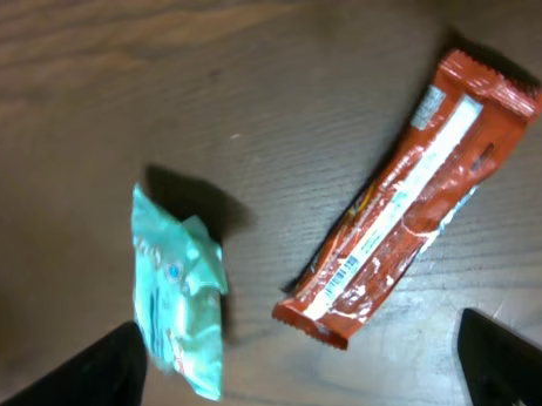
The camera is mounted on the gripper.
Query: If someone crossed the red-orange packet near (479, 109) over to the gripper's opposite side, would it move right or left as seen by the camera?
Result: Left.
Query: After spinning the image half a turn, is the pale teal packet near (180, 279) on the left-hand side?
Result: No.
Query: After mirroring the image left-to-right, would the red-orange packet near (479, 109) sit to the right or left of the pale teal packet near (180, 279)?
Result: Left.
